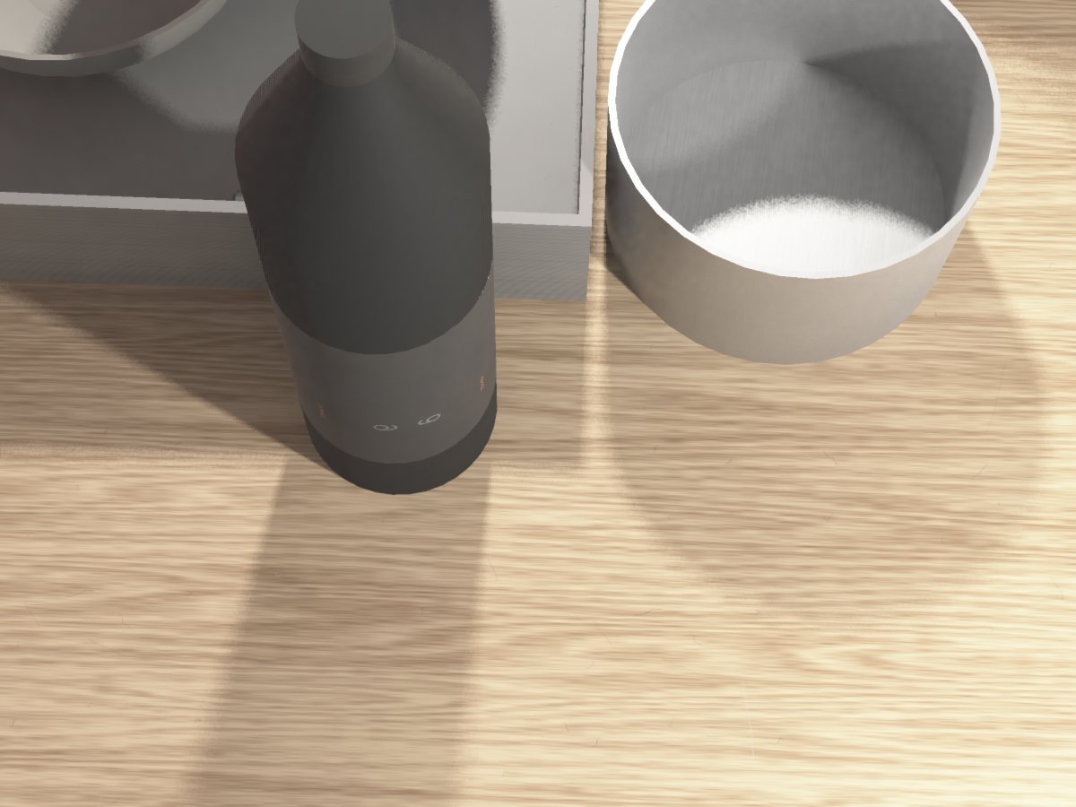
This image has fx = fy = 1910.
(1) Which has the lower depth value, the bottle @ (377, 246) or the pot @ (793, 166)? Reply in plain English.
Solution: The bottle is closer.
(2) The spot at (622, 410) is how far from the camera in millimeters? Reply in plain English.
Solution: About 874 mm from the camera.
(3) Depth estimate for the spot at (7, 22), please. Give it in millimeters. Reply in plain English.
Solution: I'd say 939 mm.
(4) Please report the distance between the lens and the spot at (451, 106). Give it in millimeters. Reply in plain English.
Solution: Maybe 638 mm.
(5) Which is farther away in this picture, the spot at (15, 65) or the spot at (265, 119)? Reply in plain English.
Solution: That would be the spot at (15, 65).
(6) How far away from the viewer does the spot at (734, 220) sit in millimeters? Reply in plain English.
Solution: It's 907 mm away.
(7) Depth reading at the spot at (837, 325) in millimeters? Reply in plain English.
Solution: The depth is 846 mm.
